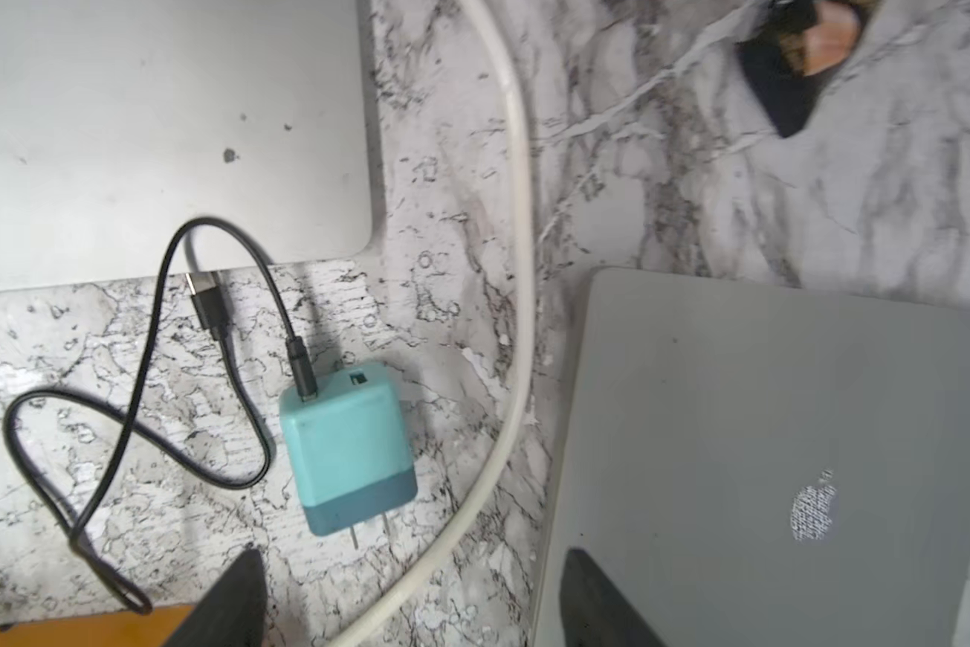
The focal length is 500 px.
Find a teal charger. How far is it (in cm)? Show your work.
Pixel: (353, 466)
Edges: (291, 462), (405, 434)
Apparent size = sqrt((405 - 291)**2 + (462 - 434)**2) = 117 px
Real size ~ 4.0 cm
Depth = focal length * real size / apparent size = 500 * 4.0 / 117 = 17.1 cm
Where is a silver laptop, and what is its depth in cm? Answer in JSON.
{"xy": [36, 63], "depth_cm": 14.4}
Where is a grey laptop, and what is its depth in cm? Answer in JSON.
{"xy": [769, 488], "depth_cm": 25.7}
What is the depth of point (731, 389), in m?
0.238
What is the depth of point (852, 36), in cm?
21.7
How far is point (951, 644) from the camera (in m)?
0.328
